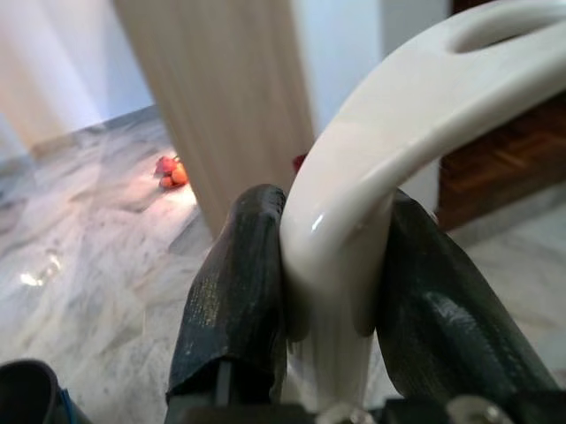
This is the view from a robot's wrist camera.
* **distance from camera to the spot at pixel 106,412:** 87 cm
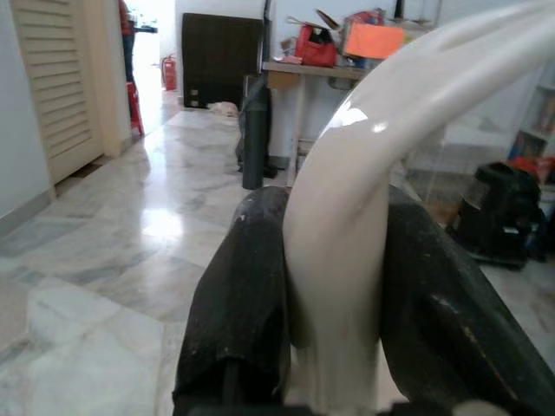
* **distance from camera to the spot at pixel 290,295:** 7 cm
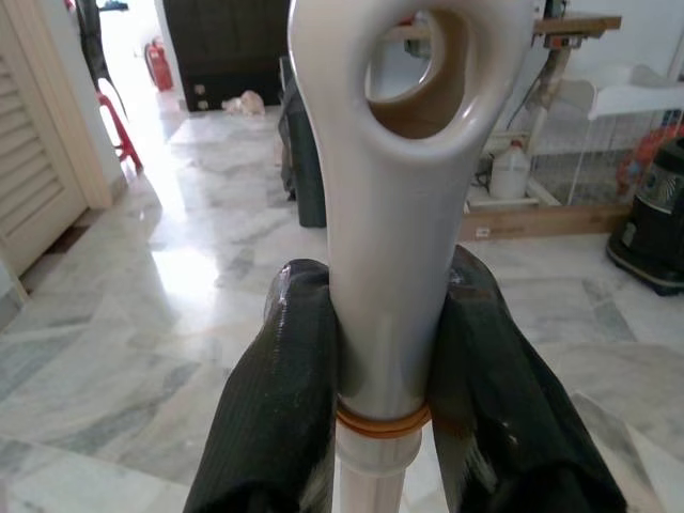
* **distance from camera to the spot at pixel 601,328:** 115 cm
